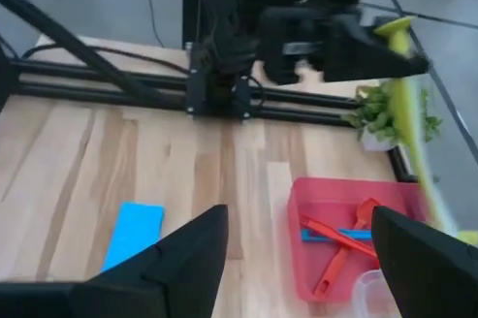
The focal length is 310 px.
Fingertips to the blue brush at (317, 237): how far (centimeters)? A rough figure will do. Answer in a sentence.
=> The fingertips are 43cm from the blue brush at (317, 237).
